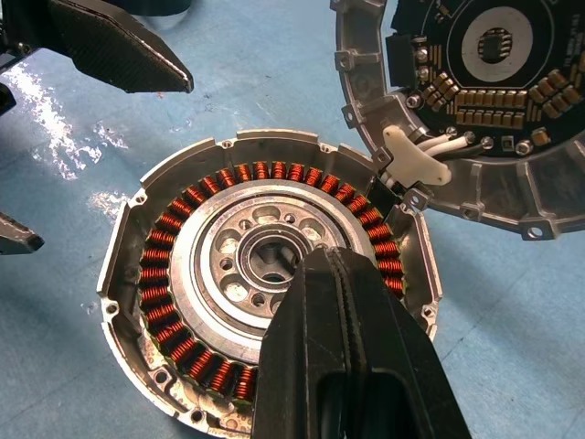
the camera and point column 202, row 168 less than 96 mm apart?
no
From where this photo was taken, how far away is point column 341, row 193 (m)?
The depth is 0.125 m.
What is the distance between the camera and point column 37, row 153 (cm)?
Close to 16.3 cm.
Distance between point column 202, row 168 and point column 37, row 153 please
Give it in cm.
They're about 9.3 cm apart.
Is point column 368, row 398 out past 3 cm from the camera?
yes
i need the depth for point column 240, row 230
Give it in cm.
I'd say 11.3 cm.
